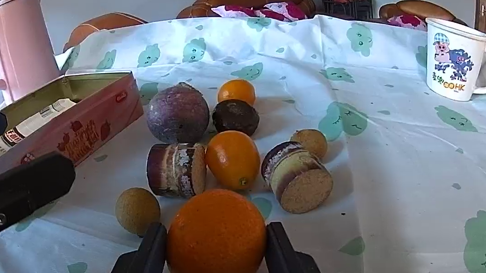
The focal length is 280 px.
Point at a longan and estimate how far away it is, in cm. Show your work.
Position in the image: (137, 211)
Edges: (120, 224), (154, 195)
Size in pixels = sqrt((154 - 120)**2 + (224 - 195)**2) = 45 px
True size ~ 2.5 cm
Depth = focal length * true size / size in pixels = 280 * 2.5 / 45 = 15.6 cm
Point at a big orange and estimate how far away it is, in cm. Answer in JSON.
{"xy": [216, 243], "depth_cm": 10.0}
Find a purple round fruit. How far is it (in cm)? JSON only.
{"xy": [178, 115], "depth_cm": 20.7}
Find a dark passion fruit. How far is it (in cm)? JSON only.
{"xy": [235, 117], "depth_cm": 22.5}
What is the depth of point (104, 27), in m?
1.334
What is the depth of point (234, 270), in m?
0.099
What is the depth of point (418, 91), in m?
0.287
